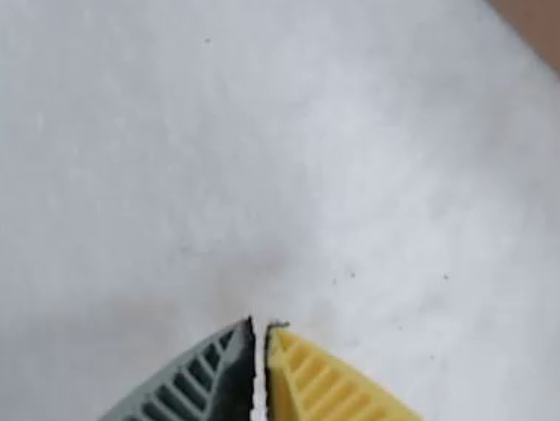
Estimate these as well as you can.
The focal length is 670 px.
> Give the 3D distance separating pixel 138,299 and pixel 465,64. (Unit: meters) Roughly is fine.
0.09
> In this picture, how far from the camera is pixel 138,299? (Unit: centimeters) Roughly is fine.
15
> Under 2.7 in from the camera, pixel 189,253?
no
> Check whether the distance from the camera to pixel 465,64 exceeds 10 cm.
yes
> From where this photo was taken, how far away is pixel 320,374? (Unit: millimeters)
116
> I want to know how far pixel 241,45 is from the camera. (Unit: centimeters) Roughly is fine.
16
